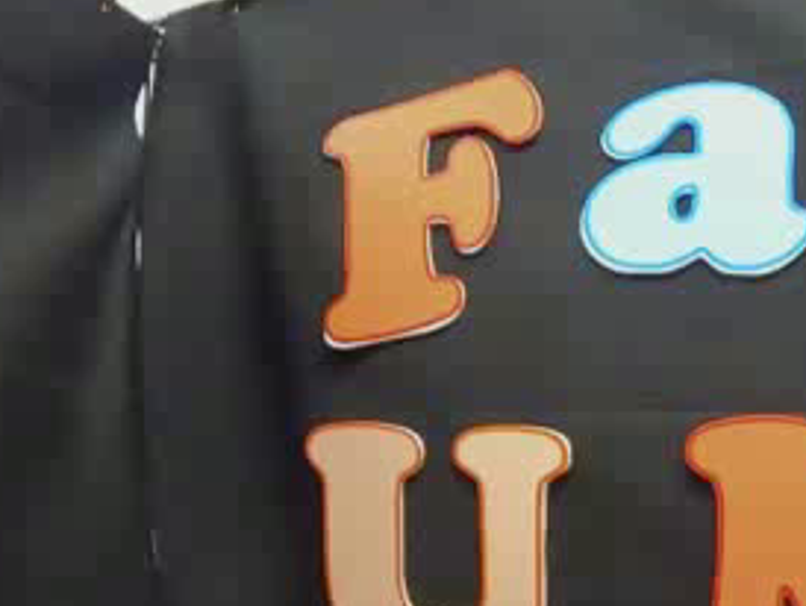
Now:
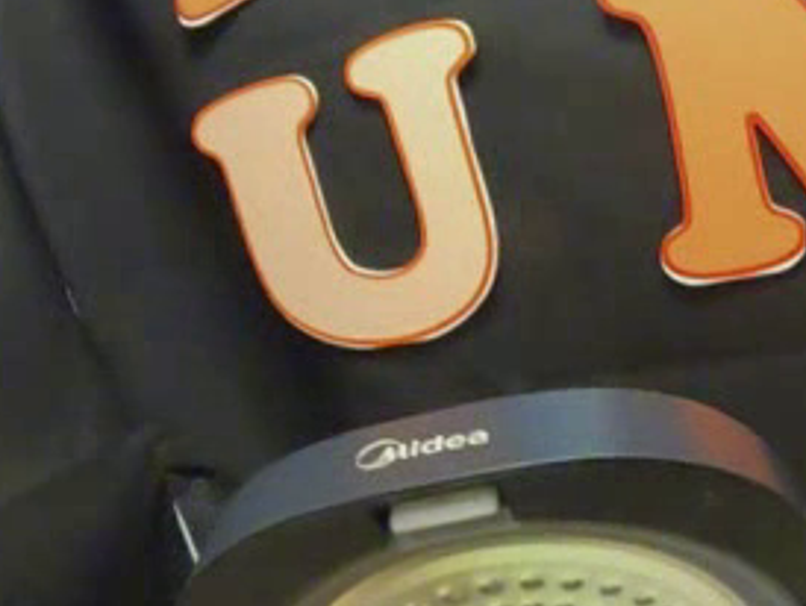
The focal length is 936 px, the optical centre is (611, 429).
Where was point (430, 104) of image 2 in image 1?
[519, 500]
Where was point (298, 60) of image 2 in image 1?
[417, 414]
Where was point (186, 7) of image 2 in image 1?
[334, 326]
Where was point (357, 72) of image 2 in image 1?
[464, 449]
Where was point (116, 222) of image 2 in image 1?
[217, 488]
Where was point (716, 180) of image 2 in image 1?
out of view
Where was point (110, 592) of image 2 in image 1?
out of view
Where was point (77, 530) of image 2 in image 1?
out of view
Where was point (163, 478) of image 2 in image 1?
out of view
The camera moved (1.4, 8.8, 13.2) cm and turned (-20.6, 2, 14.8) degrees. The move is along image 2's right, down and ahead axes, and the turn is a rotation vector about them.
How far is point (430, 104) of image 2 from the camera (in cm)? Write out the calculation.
Same point in image 1: (519, 500)
Lens distortion: too large to triangulate
Estimated depth: about 74.6 cm
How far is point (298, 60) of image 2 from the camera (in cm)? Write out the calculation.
Same point in image 1: (417, 414)
Lens distortion: too large to triangulate
Estimated depth: about 77.0 cm
